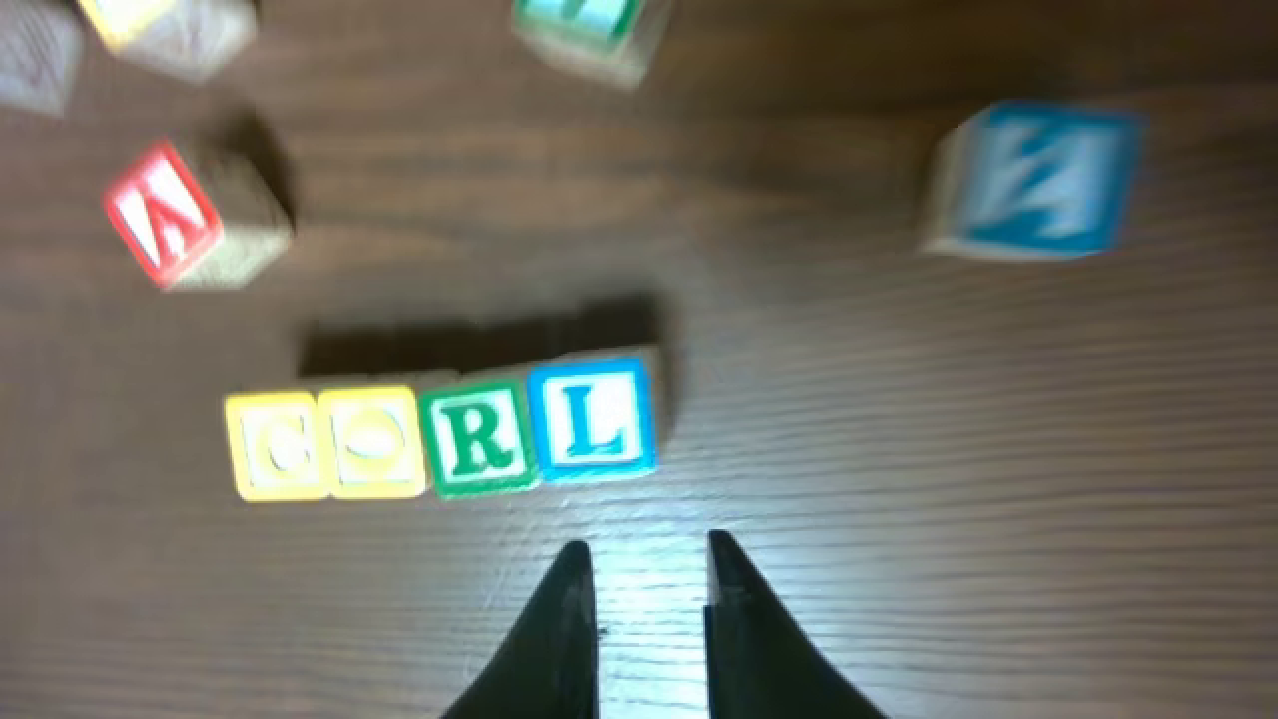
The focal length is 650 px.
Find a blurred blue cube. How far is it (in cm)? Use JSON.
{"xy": [1035, 178], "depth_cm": 13.9}
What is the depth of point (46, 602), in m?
0.243
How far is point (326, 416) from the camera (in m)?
0.178
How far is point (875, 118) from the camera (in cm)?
17.2
